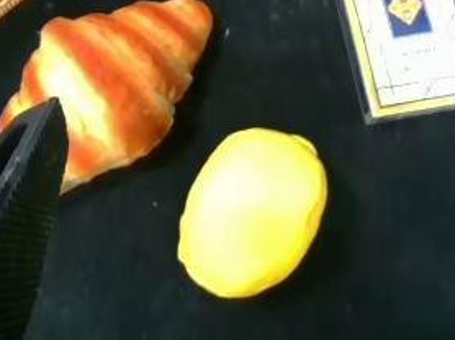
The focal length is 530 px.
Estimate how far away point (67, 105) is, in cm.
24.5
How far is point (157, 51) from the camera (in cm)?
26.1
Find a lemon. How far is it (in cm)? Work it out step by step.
Position in the image: (254, 213)
Edges: (213, 292), (292, 135)
Span in the image = √((292 - 213)² + (292 - 135)²) = 176 px
Actual span ≈ 7.6 cm
Distance from the camera = focal length × actual span / span in the image = 530 × 7.6 / 176 = 22.9 cm
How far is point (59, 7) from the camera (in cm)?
30.8
